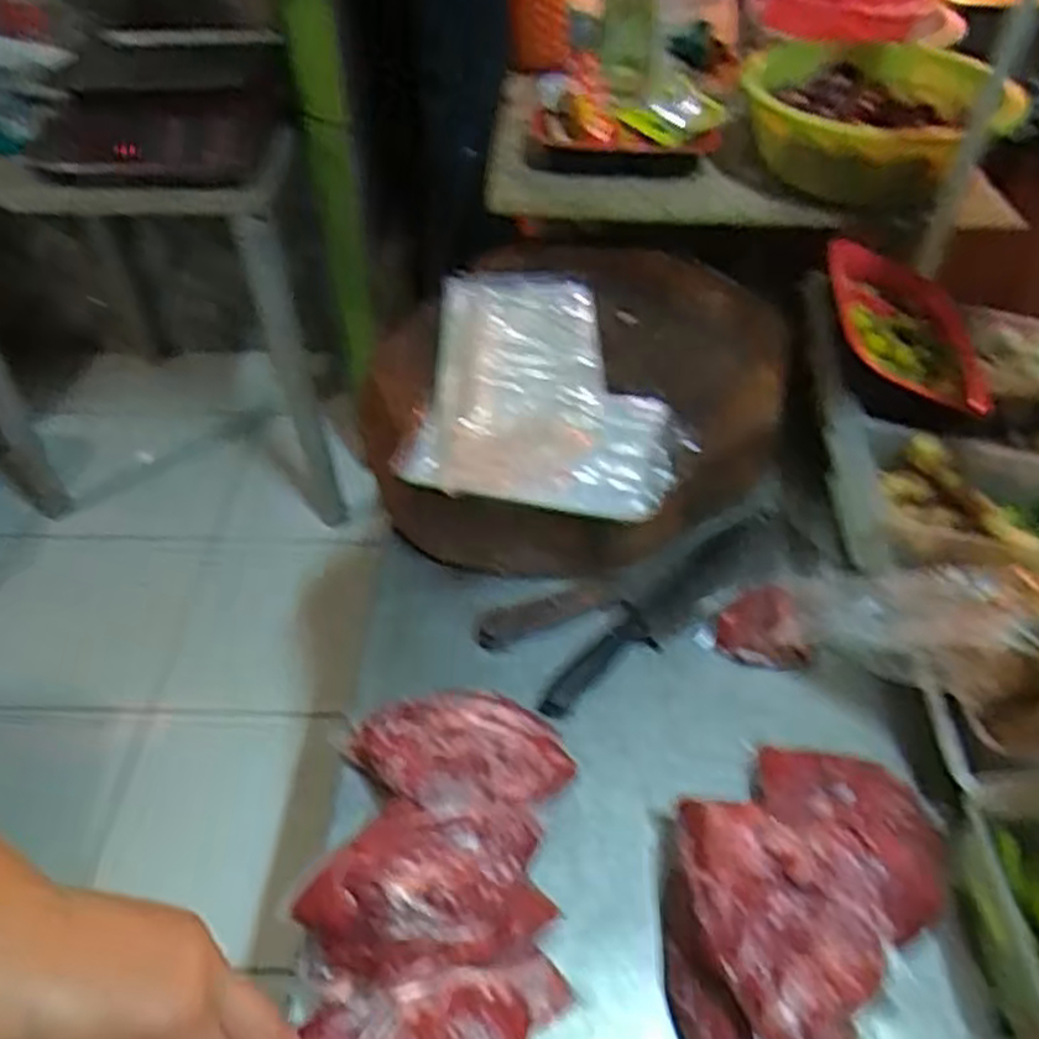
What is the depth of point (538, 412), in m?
0.814
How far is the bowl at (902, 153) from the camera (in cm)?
100.4
